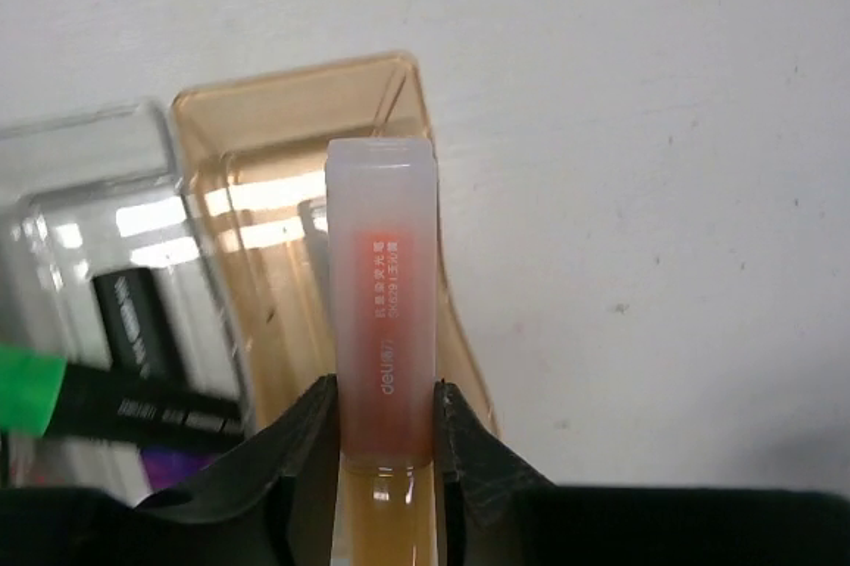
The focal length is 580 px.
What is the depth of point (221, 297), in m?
0.247
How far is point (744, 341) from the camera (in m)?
0.289
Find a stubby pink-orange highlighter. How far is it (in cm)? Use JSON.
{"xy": [381, 265], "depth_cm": 12.4}
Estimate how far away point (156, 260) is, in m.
0.242
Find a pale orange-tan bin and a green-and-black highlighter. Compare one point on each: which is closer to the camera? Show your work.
Pale orange-tan bin: pixel (244, 133), depth ≈ 22.9 cm
Green-and-black highlighter: pixel (38, 390), depth ≈ 18.9 cm
Comparison: 18.9 < 22.9
Closer to the camera: green-and-black highlighter
